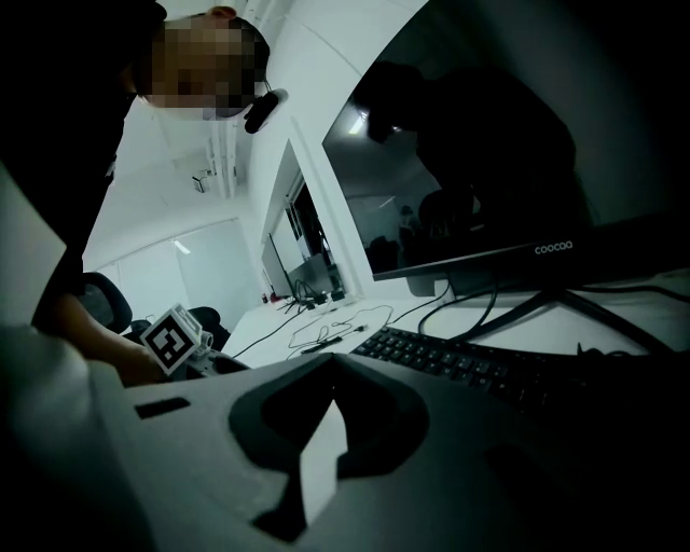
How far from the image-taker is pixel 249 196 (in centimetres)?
246.8

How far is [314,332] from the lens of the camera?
484 millimetres

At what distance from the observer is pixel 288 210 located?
63.78 inches

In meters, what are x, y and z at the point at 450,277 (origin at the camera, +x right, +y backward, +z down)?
(0.230, -0.302, 0.005)

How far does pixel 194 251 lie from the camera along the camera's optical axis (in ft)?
6.959

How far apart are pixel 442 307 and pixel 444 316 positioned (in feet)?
0.131

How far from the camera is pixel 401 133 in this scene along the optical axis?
0.184 metres

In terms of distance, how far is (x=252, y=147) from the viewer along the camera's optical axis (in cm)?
155.1

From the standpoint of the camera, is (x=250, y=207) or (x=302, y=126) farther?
(x=250, y=207)

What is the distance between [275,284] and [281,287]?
0.194 metres

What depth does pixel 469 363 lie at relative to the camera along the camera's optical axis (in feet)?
0.427

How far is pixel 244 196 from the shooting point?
254.6 cm

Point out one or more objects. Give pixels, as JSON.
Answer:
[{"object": "monitor", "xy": [484, 140]}, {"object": "black keyboard", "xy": [484, 368]}]

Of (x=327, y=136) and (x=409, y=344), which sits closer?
(x=409, y=344)

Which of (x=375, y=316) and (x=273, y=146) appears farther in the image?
(x=273, y=146)

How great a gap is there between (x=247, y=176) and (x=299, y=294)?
7.626ft

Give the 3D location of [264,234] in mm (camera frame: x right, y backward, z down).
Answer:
(-1137, -2309, -619)

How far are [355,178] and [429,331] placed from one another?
12.71 inches
